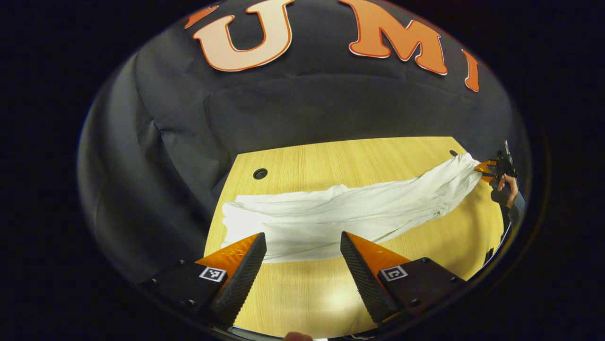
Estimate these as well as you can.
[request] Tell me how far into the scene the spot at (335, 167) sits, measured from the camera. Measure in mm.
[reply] The estimated depth of the spot at (335, 167) from the camera is 486 mm.
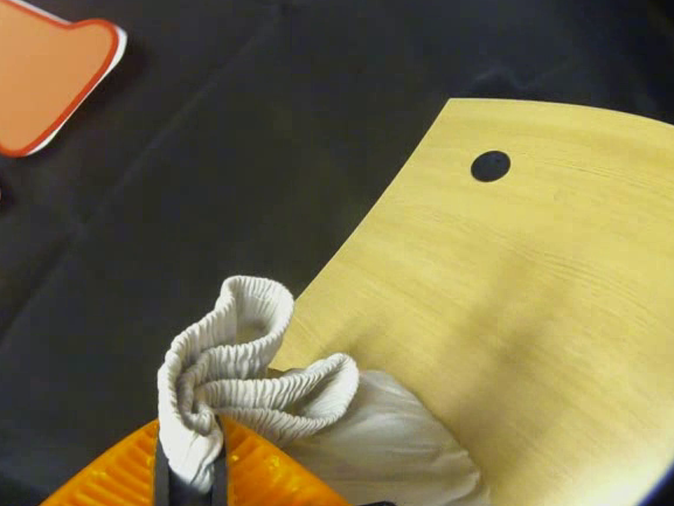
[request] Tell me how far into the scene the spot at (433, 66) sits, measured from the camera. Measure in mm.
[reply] The estimated depth of the spot at (433, 66) from the camera is 538 mm.
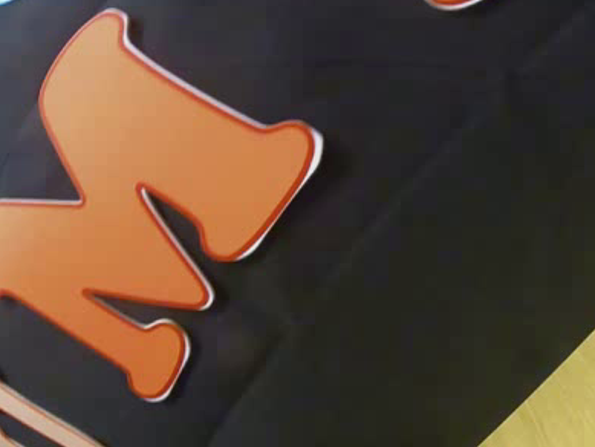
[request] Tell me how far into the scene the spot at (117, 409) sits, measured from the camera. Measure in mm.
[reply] The estimated depth of the spot at (117, 409) from the camera is 530 mm.
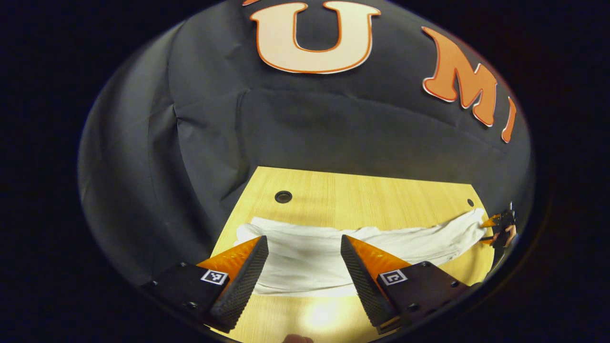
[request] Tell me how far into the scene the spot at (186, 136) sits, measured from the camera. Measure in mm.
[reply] The estimated depth of the spot at (186, 136) from the camera is 370 mm.
